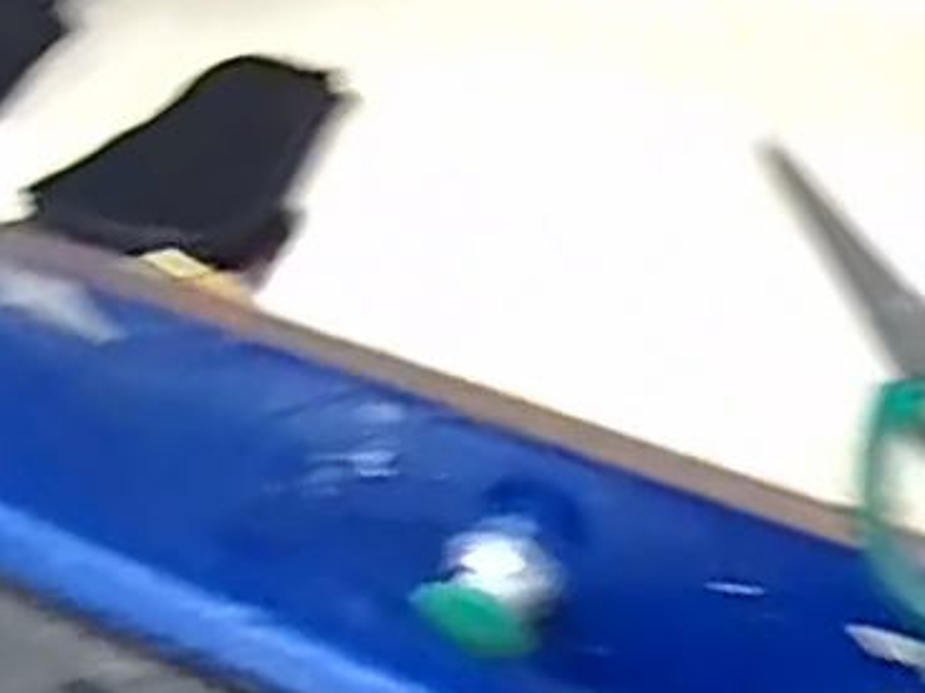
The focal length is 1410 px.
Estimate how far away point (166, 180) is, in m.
0.47
